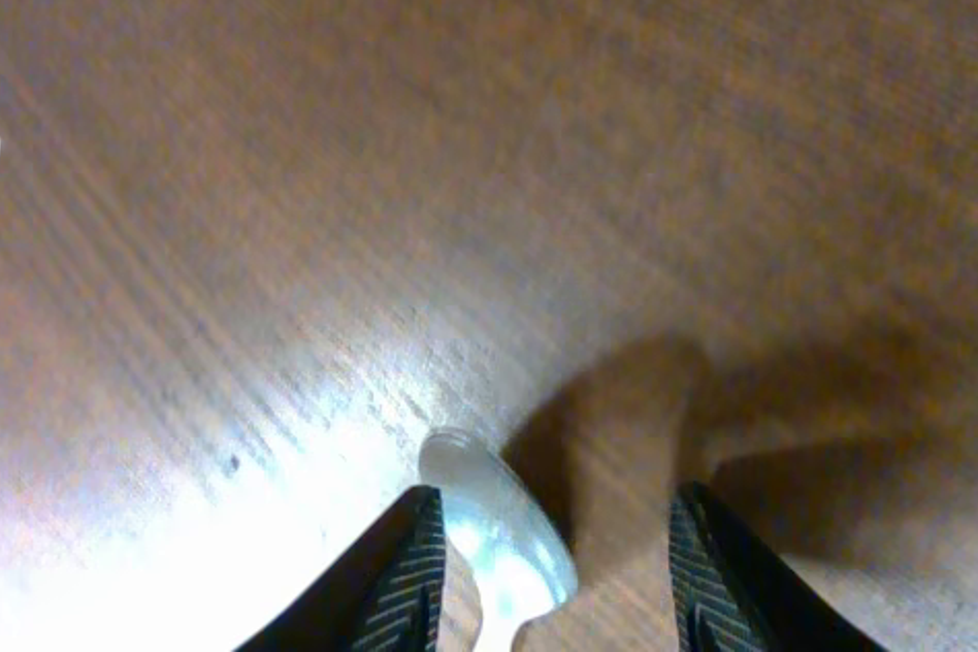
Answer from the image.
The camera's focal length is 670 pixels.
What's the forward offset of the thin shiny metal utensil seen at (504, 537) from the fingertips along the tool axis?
About 1.0cm, forward only.

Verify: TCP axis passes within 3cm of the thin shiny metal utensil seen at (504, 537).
yes

